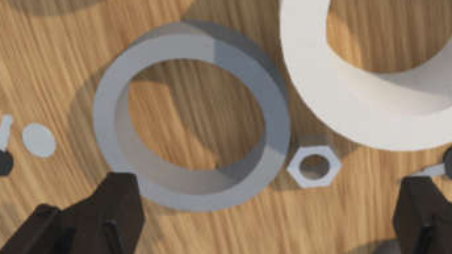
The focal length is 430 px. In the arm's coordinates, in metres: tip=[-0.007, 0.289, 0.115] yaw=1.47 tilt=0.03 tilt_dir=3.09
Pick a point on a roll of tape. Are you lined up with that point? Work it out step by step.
Roll of tape: at (166, 174)
Where the gripper would land: (270, 97)
Offset right in the picture ≈ -0.057 m
Offset up in the picture ≈ -0.052 m
Picture right, in the arm's axes = (cos(yaw), sin(yaw)) = (cos(1.47), sin(1.47)) = (0.101, 0.995)
Picture up, in the arm's axes = (-sin(yaw), cos(yaw)) = (-0.995, 0.101)
Move = offset right * picture right + offset up * picture up = -0.057 * (0.101, 0.995) + (-0.052) * (-0.995, 0.101) = (0.046, -0.062) m
New position = tip + move = (-0.007, 0.289) + (0.046, -0.062) = (0.039, 0.227) m
Distance to move = sqrt(0.046^2 + (-0.062)^2) = 0.077 m
Lined up (within 0.02 m)? 0.077 >= 0.02, so no
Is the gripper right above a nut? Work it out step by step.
Nut: at (313, 171)
Where the gripper would land: (270, 97)
Offset right in the picture ≈ 0.024 m
Offset up in the picture ≈ -0.053 m
Picture right, in the arm's axes = (cos(yaw), sin(yaw)) = (cos(1.47), sin(1.47)) = (0.101, 0.995)
Picture up, in the arm's axes = (-sin(yaw), cos(yaw)) = (-0.995, 0.101)
Move = offset right * picture right + offset up * picture up = 0.024 * (0.101, 0.995) + (-0.053) * (-0.995, 0.101) = (0.055, 0.019) m
New position = tip + move = (-0.007, 0.289) + (0.055, 0.019) = (0.048, 0.308) m
Distance to move = sqrt(0.055^2 + 0.019^2) = 0.058 m
Lined up (within 0.02 m)? 0.058 >= 0.02, so no
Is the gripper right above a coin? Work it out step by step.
Coin: at (38, 140)
Where the gripper would land: (270, 97)
Offset right in the picture ≈ -0.140 m
Offset up in the picture ≈ -0.038 m
Picture right, in the arm's axes = (cos(yaw), sin(yaw)) = (cos(1.47), sin(1.47)) = (0.101, 0.995)
Picture up, in the arm's axes = (-sin(yaw), cos(yaw)) = (-0.995, 0.101)
Move = offset right * picture right + offset up * picture up = -0.140 * (0.101, 0.995) + (-0.038) * (-0.995, 0.101) = (0.024, -0.143) m
New position = tip + move = (-0.007, 0.289) + (0.024, -0.143) = (0.017, 0.146) m
Distance to move = sqrt(0.024^2 + (-0.143)^2) = 0.145 m
Lined up (within 0.02 m)? 0.145 >= 0.02, so no
